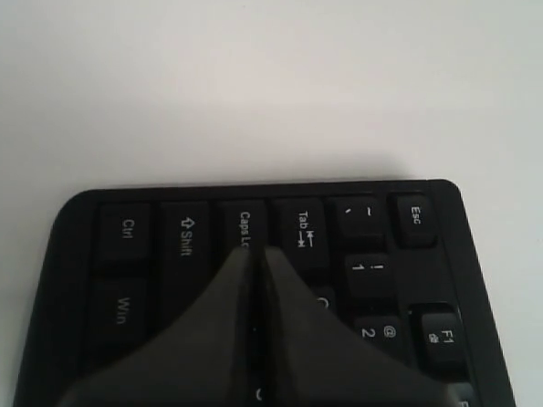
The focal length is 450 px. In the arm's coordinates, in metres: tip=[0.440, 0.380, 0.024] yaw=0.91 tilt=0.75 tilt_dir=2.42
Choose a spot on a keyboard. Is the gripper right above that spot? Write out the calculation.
Keyboard: pixel (141, 241)
Spot straight below the gripper: (246, 314)
Error right in the picture: about -0.035 m
Error up in the picture: about 0.020 m
Picture right, in the arm's axes = (cos(yaw), sin(yaw)) = (cos(0.91), sin(0.91)) = (0.614, 0.790)
Picture up, in the arm's axes = (-sin(yaw), cos(yaw)) = (-0.790, 0.614)
Move = error right * picture right + error up * picture up = -0.035 * (0.614, 0.790) + 0.020 * (-0.790, 0.614) = (-0.037, -0.015) m
Goal = tip + move = (0.440, 0.380) + (-0.037, -0.015) = (0.403, 0.365) m
Length of the move = sqrt((-0.037)^2 + (-0.015)^2) = 0.040 m
Lined up (within 0.02 m)? 0.040 >= 0.02, so no
